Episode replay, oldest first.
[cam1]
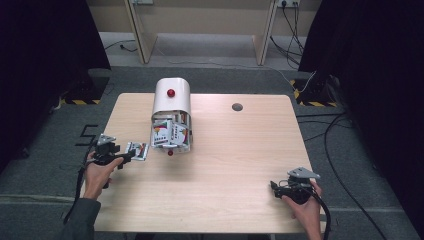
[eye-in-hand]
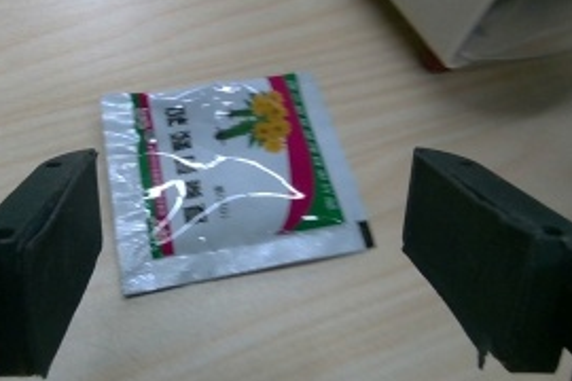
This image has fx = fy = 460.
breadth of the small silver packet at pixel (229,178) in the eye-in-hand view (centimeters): 8.3
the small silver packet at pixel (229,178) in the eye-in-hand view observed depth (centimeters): 15.5
